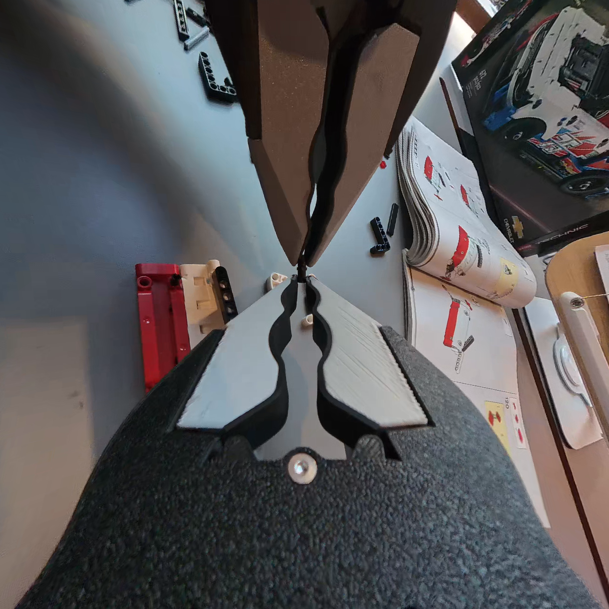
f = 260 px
Q1. How distant is the surface at (224,54) from the surface at (211,524) (millimetres)?
A1. That's roughly 123 mm.

Q2. how far is the surface at (151,101) from the surface at (35,313) in real life
I need it in millimetres.
A2. I get 171 mm.

Q3. Farther one, the surface at (35,313) or the surface at (510,271)?
A3. The farther one is the surface at (510,271).

